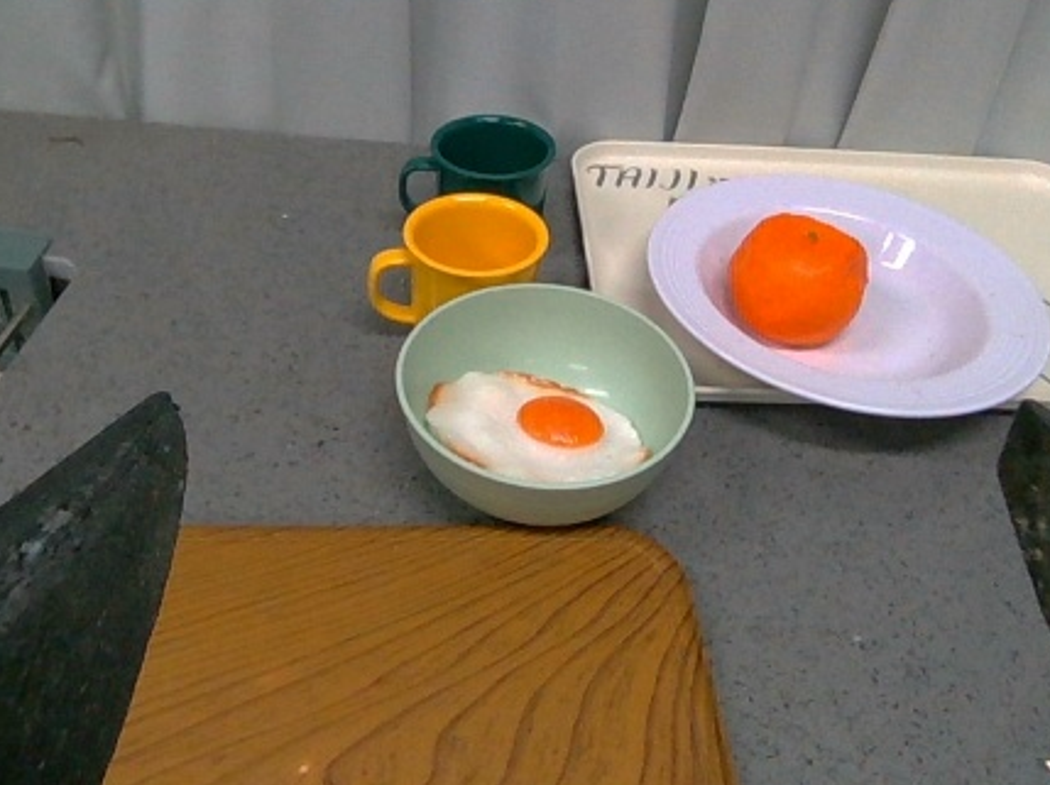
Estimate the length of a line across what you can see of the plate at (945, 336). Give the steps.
Real size ≈ 22.3 cm
Opposite edges: (648, 241), (1048, 350)
Size in pixels = √((1048 − 648)² + (350 − 241)²) = 415 px
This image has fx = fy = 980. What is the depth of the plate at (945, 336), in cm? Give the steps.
Depth = focal length × real size ÷ size in pixels = 980 × 22.3 ÷ 415 = 52.7 cm
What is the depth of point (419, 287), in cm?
50.8
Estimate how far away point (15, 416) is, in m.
0.484
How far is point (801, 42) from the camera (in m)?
0.674
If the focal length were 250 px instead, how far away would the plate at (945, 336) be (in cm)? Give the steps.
Depth = focal length × real size ÷ size in pixels = 250 × 22.3 ÷ 415 = 13.4 cm
